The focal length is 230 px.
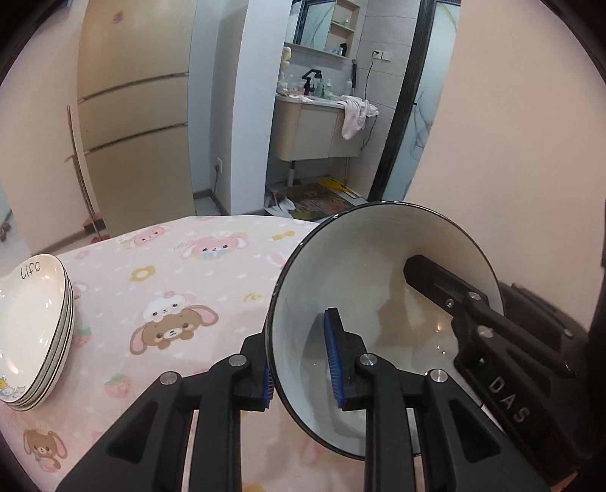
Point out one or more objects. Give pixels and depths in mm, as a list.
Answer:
- round table (182, 288): 236 mm

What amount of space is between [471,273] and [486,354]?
64mm

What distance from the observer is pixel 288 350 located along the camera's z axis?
0.094 metres

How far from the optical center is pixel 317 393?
0.101 metres

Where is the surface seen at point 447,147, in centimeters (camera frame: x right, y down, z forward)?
(26.3, -19.6, 33.2)

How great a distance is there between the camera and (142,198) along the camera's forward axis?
2.996 ft

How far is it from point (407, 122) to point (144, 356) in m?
1.932

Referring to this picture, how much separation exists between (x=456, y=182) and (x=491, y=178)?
71 millimetres

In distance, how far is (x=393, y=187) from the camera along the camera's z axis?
1799 mm

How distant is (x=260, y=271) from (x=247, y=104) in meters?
1.100

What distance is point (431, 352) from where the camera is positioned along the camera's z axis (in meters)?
0.122

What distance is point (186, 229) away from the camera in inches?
12.19

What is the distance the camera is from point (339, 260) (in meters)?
0.120

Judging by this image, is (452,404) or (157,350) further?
(157,350)

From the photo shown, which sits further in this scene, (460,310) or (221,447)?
(460,310)

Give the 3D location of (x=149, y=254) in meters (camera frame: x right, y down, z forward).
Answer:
(-0.205, -0.001, 0.263)

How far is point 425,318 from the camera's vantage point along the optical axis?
132mm

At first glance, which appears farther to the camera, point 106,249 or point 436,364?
point 106,249
